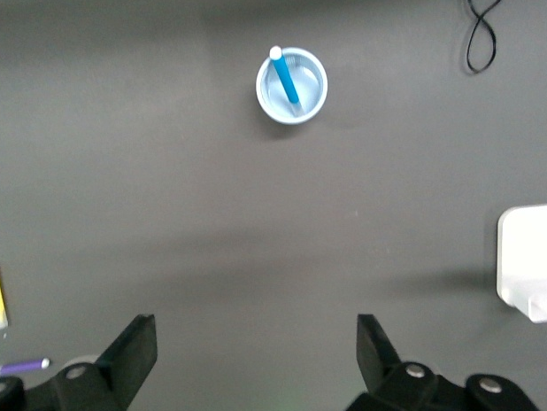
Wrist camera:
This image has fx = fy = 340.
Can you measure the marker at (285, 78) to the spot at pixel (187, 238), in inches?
12.4

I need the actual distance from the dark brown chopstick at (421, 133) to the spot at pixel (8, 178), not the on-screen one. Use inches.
Not visible

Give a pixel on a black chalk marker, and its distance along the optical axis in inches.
Can't see any black chalk marker

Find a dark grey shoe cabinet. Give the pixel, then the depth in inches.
Dark grey shoe cabinet not found

